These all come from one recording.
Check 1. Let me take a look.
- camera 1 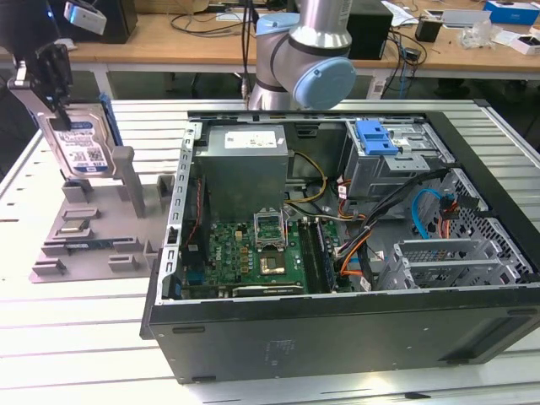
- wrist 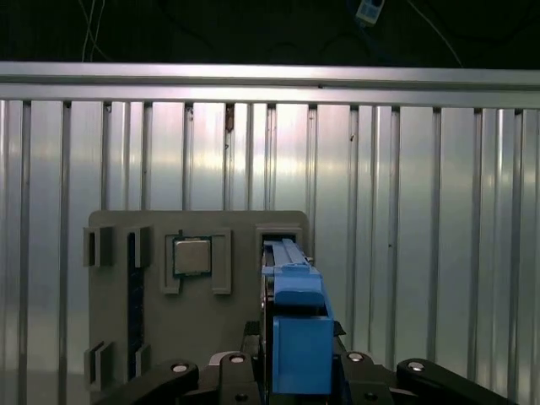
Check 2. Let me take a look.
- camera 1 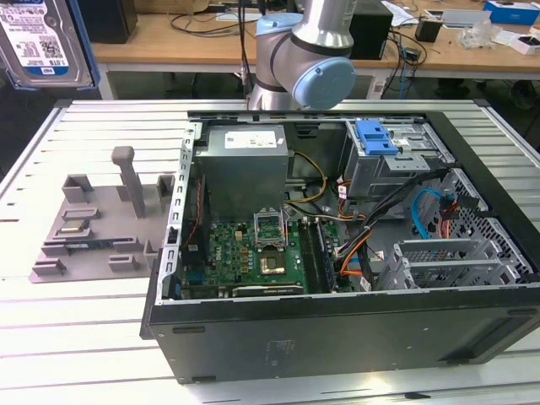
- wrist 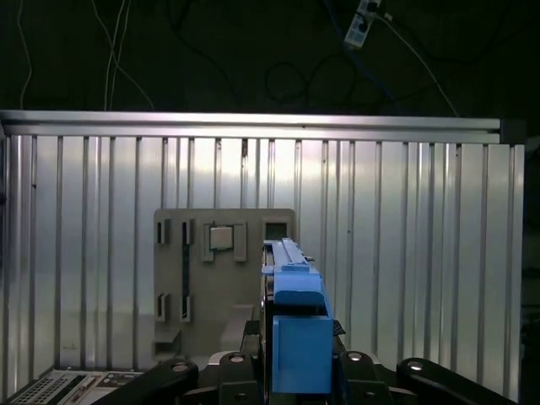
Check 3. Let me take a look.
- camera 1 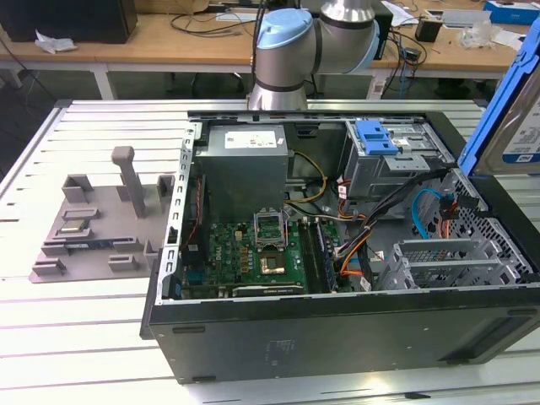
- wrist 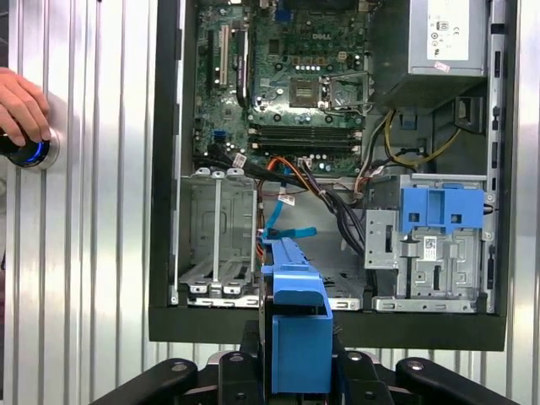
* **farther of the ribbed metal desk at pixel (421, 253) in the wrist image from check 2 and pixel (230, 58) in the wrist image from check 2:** pixel (230, 58) in the wrist image from check 2
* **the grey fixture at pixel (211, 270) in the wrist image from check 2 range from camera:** 19.4 in
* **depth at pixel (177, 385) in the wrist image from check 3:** 3.9 in
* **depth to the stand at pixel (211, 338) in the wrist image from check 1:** 12.4 in
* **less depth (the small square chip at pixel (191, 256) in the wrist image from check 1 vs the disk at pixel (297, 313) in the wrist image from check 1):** the disk
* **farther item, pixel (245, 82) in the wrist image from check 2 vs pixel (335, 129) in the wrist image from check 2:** pixel (245, 82) in the wrist image from check 2
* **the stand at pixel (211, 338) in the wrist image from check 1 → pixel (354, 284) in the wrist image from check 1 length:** 5.8 in
